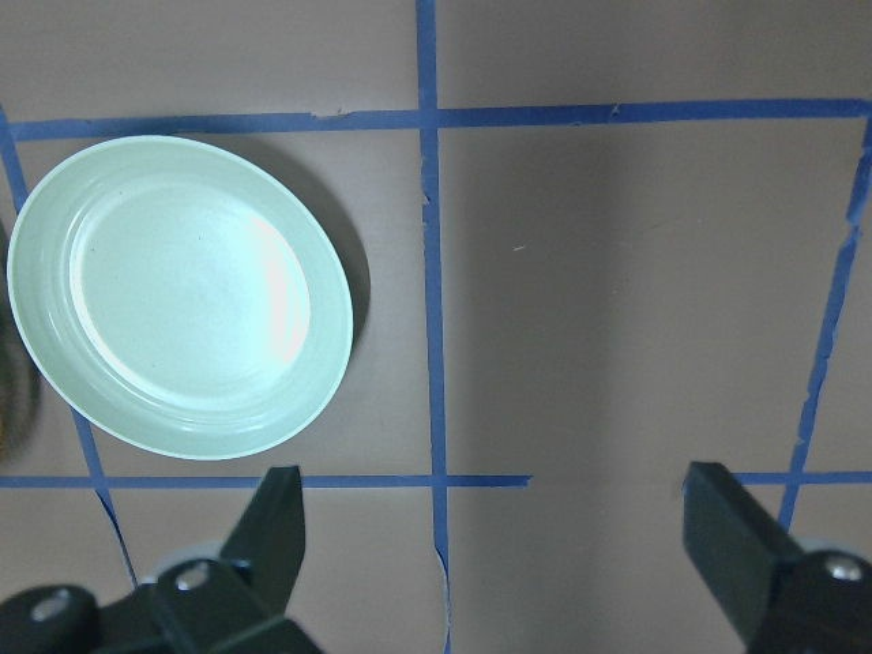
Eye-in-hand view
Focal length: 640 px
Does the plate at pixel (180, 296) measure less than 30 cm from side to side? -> yep
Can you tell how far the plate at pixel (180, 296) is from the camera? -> around 38 cm
